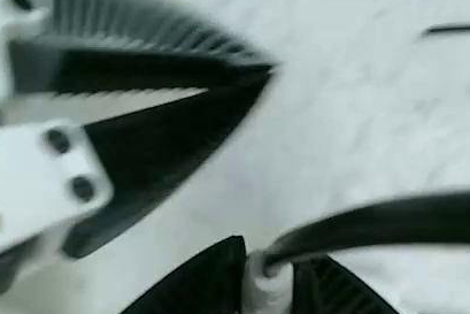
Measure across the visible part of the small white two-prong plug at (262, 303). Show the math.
Actual span ≈ 1.2 cm
Endpoints: (241, 303), (292, 303)
Apparent span = 292 - 241 = 51 px
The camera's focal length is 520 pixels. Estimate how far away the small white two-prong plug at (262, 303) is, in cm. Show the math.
Distance from the camera = focal length · actual span / apparent span = 520 · 1.2 / 51 = 12.2 cm
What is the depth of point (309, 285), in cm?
12.1
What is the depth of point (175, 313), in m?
0.10
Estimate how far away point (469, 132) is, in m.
0.27
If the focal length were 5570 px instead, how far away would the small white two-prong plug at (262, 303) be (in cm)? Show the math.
Distance from the camera = focal length · actual span / apparent span = 5570 · 1.2 / 51 = 131.1 cm
